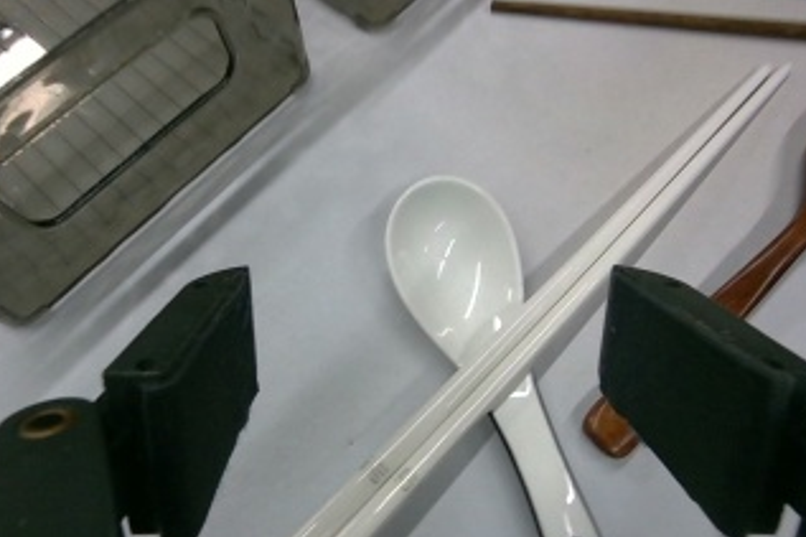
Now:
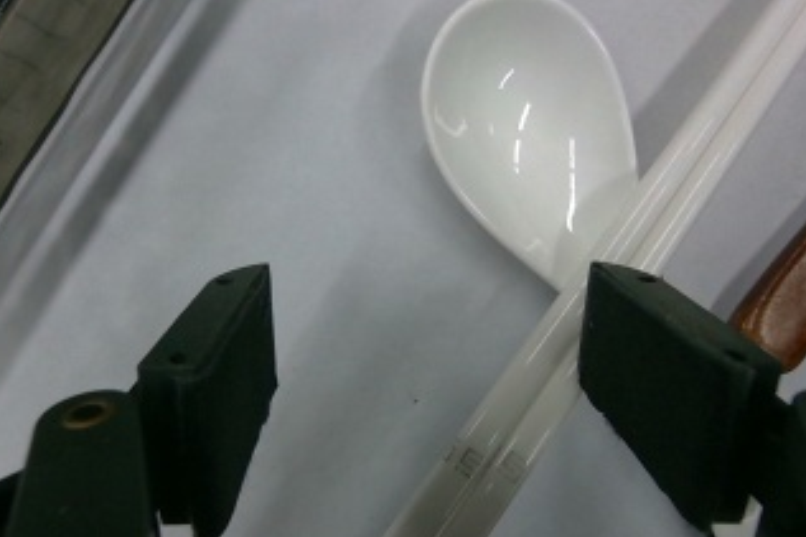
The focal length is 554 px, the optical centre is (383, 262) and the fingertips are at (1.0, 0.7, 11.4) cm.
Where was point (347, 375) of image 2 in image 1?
[305, 415]
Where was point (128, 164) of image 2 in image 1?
[191, 249]
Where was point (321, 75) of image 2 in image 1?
[330, 214]
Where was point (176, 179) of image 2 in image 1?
[220, 263]
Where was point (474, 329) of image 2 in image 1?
[402, 396]
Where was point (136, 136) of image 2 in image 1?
[201, 233]
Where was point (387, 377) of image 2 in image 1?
[334, 422]
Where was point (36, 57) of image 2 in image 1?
[155, 176]
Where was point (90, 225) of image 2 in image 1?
[154, 284]
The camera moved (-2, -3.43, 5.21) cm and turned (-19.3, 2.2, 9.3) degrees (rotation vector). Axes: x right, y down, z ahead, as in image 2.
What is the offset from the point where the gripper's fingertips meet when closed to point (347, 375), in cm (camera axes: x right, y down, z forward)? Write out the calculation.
Same point in image 1: (305, 415)
Lens distortion: small
Corrected for the turn = (305, 415) rotated by (19.3, -2.2, -9.3) degrees = (296, 238)
Disparity in y = 238 - 375 = -137 px
Pixels from centre = 238 - 262 = -24 px
Depth = (focal length · move down - pixels from centre · move ahead) / disparity = (554 · (-3.43) - (-24) · 5.21) / (-137) = (-1900.22 - (-125.04)) / (-137) = -1775.18 / (-137) = 13.0 cm
Right of the camera = (x - centre x) · depth / focal length = (347 - 383) · 13.0 / 554 = -0.8 cm
Down from the camera = (y - centre y) · depth / focal length = (375 - 262) · 13.0 / 554 = 2.7 cm
From the fingertips = (right, down, depth) - fingertips = (-0.8, 2.7, 13.0) - (1.0, 0.7, 11.4) = (-1.8, 2.0, 1.6) cm
Between the fingers? no
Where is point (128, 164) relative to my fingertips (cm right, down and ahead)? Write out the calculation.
Same point in image 1: (191, 249)
Lens distortion: small
Corrected for the turn = (191, 249) rotated by (19.3, -2.2, -9.3) degrees = (139, 89)
Disparity in y = 89 - 164 = -75 px
Pixels from centre = 89 - 262 = -173 px
Depth = (focal length · move down - pixels from centre · move ahead) / disparity = (554 · (-3.43) - (-173) · 5.21) / (-75) = (-1900.22 - (-901.33)) / (-75) = -998.89 / (-75) = 13.3 cm
Right of the camera = (x - centre x) · depth / focal length = (128 - 383) · 13.3 / 554 = -6.1 cm
Down from the camera = (y - centre y) · depth / focal length = (164 - 262) · 13.3 / 554 = -2.4 cm
From the fingertips = (right, down, depth) - fingertips = (-6.1, -2.4, 13.3) - (1.0, 0.7, 11.4) = (-7.1, -3.1, 1.9) cm
Between the fingers? no
